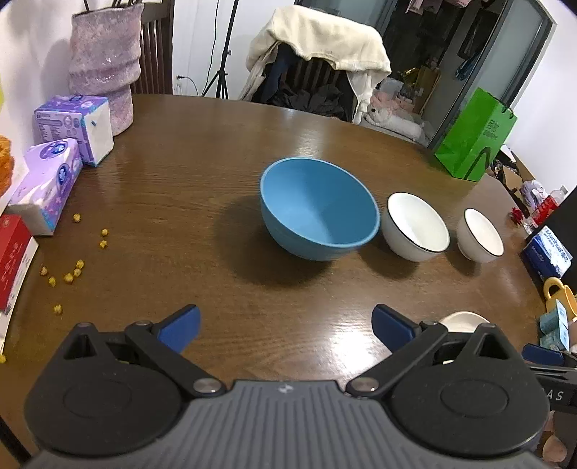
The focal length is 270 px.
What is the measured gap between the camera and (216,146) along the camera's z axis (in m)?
0.443

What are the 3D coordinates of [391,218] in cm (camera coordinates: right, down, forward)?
(14.2, -2.9, 35.0)

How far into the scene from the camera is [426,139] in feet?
8.906

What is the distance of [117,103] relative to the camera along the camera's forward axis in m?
0.357

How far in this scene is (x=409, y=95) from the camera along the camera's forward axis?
3293mm

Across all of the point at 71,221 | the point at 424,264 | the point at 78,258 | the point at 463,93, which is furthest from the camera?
the point at 463,93

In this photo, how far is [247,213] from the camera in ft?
1.198

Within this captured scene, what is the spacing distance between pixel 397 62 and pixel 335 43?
3032 millimetres

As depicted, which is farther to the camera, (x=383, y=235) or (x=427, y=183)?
(x=427, y=183)

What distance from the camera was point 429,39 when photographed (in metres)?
2.717

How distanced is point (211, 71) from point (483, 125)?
152.3cm

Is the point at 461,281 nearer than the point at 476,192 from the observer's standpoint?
Yes

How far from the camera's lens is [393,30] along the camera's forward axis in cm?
266.5

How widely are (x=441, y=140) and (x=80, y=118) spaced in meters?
2.880

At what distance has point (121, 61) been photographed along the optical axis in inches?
11.54

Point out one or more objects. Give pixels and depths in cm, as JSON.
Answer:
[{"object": "blue bowl", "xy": [319, 209], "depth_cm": 38.4}, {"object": "pink vase", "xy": [103, 69], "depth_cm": 27.8}]

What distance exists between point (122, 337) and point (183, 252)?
22.8 centimetres

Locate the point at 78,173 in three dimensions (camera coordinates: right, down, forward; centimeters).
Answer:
(-32.0, -10.2, 31.2)
